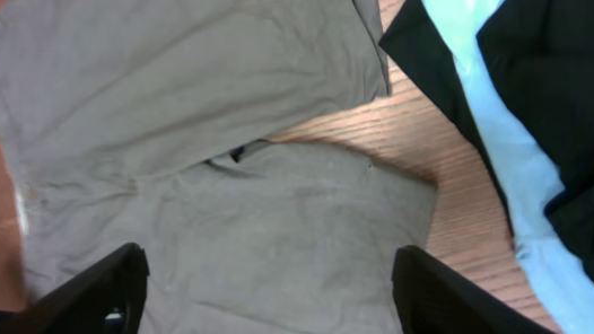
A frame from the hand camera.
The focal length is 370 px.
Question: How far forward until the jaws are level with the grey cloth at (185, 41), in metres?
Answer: Along the tool axis, the grey cloth at (185, 41) sits beyond the tool tip by 0.32 m.

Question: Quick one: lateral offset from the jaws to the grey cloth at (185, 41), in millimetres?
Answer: The TCP must translate sideways to align with the grey cloth at (185, 41), by 90 mm to the left.

